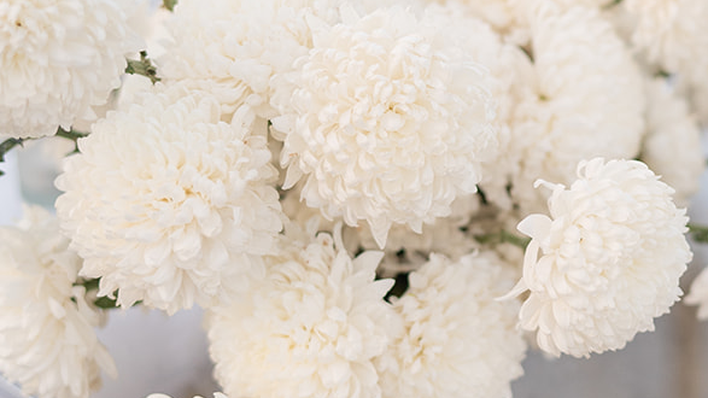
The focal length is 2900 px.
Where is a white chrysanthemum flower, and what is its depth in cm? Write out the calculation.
Location: (390, 118)
Edge pixels: (302, 187), (481, 48)
Size in the image = √((481 − 302)² + (187 − 48)²) = 227 px
Actual size ≈ 8.8 cm
Depth = focal length × actual size / size in the image = 2900 × 8.8 / 227 = 112.4 cm
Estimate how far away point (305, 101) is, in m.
1.133
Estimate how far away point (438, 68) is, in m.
1.122
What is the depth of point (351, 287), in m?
1.184
